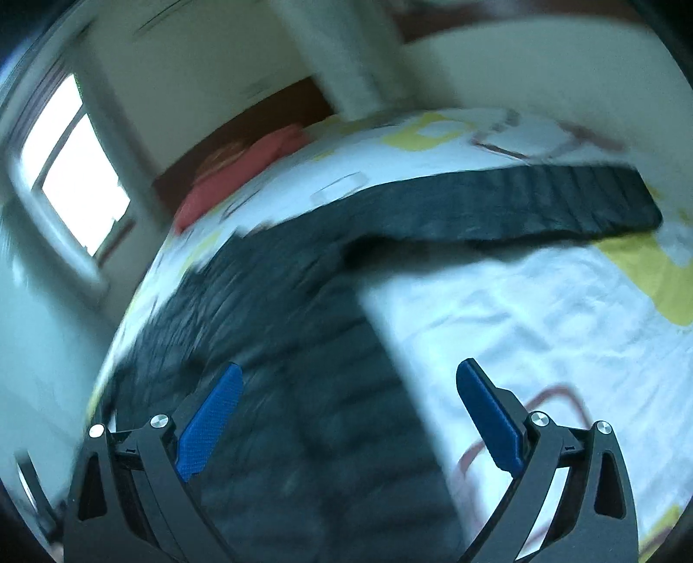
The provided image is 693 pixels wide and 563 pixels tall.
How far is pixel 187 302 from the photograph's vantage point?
49.1cm

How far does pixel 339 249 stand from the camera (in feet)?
1.120

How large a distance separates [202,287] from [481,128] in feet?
2.321

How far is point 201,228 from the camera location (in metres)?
1.106

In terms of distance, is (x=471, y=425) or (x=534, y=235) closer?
(x=471, y=425)

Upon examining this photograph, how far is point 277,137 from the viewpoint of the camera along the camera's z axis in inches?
48.99

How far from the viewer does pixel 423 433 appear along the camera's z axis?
0.170 meters

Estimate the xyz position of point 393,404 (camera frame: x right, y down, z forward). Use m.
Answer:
(0.034, 0.091, 0.195)

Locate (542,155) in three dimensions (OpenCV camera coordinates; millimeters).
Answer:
(328, -226, 326)

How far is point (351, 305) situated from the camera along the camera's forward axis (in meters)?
0.282

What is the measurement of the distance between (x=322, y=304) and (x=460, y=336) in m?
0.153

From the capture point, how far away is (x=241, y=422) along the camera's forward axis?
0.240m

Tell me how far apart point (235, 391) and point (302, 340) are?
0.184m

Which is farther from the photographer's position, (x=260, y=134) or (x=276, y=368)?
(x=260, y=134)

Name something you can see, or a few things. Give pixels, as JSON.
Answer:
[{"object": "window", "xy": [74, 165]}]

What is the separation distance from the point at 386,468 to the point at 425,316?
0.487ft

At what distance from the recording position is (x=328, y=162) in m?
0.786

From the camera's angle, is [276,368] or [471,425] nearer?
[471,425]
